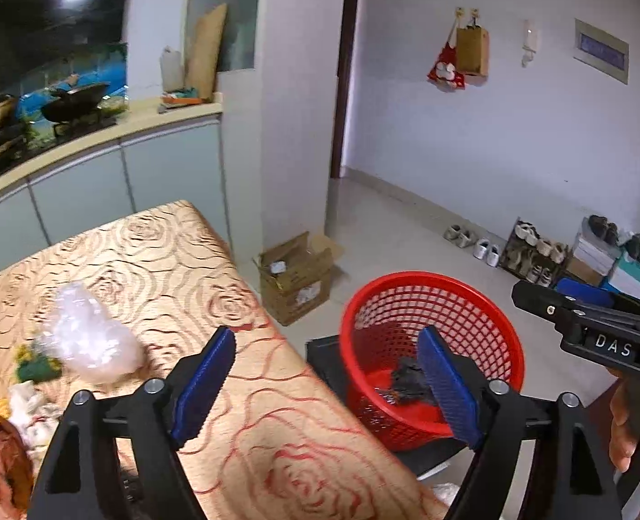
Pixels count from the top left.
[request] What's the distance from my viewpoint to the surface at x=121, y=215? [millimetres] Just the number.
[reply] 809
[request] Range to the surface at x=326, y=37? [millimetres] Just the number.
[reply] 720
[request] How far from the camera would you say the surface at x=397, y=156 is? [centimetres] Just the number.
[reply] 202.9
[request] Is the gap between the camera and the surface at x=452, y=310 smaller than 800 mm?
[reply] yes
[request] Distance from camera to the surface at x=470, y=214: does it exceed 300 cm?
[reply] no
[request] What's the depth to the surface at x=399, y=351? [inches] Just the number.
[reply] 15.7
